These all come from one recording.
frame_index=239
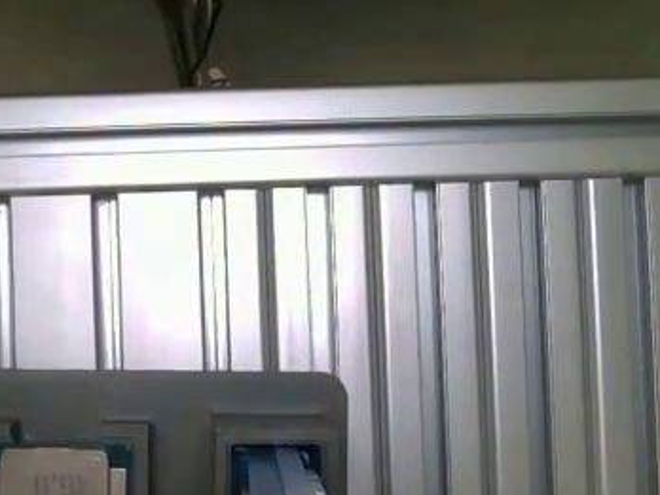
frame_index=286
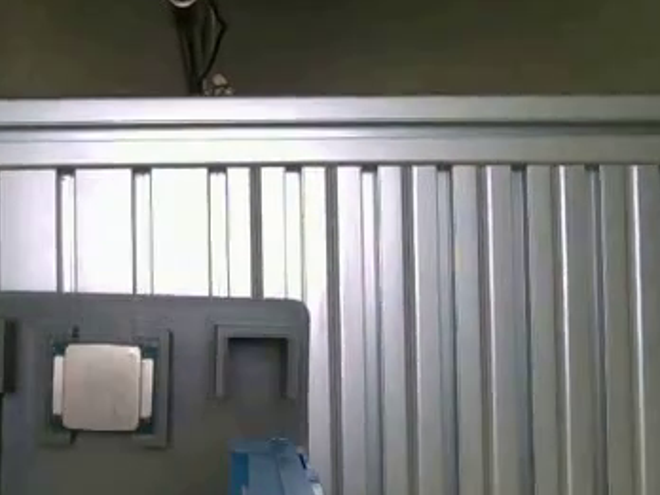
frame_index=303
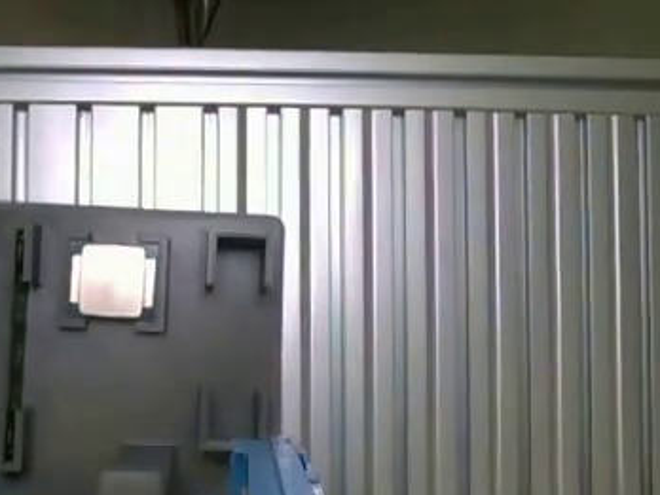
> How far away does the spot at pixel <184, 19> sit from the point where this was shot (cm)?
It's roughly 73.0 centimetres from the lens.
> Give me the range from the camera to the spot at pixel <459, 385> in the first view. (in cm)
It's about 28.2 centimetres away.
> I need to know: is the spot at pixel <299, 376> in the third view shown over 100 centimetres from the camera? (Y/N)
N
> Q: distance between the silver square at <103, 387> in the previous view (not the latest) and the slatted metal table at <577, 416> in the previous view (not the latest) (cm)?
I get 24.6 centimetres.
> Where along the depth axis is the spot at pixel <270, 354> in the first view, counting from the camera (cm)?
27.2 centimetres, roughly.
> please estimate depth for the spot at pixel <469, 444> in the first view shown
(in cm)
I'd estimate 28.0 centimetres.
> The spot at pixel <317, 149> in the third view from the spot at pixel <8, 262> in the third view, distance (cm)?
Approximately 20.3 centimetres.
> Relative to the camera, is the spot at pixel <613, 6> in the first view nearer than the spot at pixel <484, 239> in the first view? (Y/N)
N
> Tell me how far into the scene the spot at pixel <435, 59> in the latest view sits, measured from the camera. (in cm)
Roughly 50.1 centimetres.
